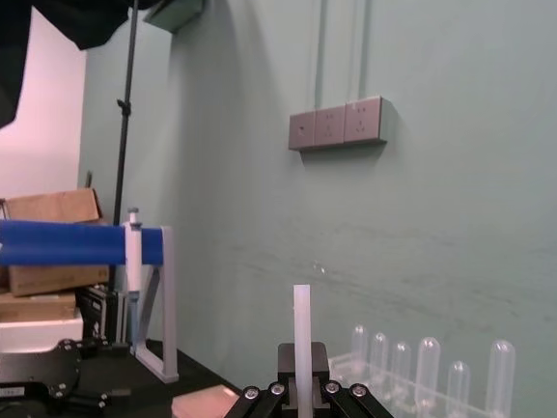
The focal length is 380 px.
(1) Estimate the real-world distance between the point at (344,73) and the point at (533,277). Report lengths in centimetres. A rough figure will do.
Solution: Around 58 centimeters
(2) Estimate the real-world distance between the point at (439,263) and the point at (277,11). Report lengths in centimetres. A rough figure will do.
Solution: Around 83 centimeters
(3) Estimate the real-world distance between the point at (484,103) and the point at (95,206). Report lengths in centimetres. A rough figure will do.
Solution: Around 163 centimeters
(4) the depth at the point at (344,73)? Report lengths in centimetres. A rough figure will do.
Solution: Around 90 centimeters
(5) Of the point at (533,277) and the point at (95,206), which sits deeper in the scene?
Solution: The point at (95,206)
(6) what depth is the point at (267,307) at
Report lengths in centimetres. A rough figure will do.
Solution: Around 103 centimeters
